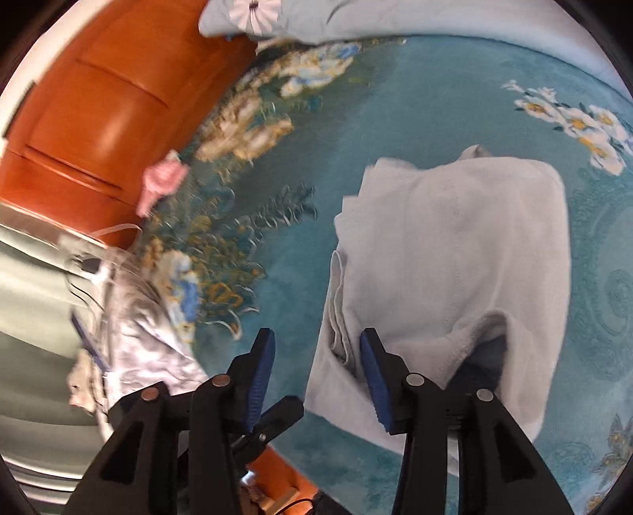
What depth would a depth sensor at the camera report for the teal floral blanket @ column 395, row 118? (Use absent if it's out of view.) The camera is 24.3 centimeters from the teal floral blanket @ column 395, row 118.
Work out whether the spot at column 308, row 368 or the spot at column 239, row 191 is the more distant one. Farther: the spot at column 239, row 191
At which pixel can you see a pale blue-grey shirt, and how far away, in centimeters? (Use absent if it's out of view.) column 454, row 246, 13.9 centimeters
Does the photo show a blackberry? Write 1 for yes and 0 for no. 0
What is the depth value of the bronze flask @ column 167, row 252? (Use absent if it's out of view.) absent
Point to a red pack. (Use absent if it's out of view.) absent
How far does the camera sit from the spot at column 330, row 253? About 24.2 centimeters from the camera.
